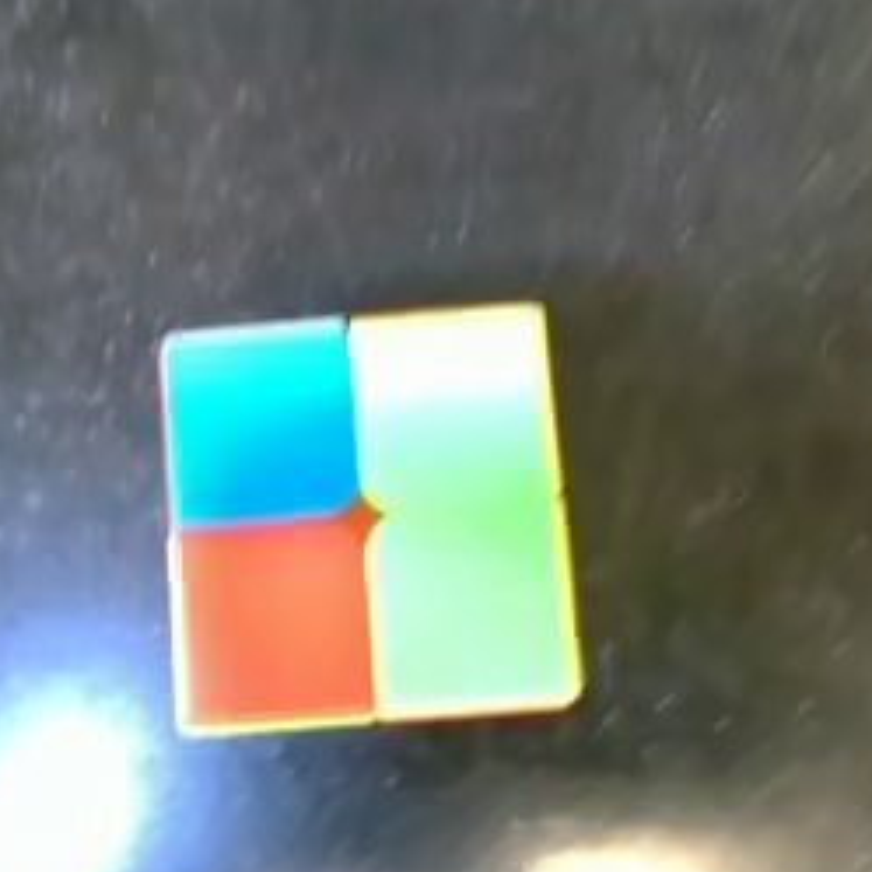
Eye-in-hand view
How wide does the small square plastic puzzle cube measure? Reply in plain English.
The width of the small square plastic puzzle cube is 4.9 cm.

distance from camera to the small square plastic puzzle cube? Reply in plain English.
The camera sees the small square plastic puzzle cube at a depth of 14.6 cm.

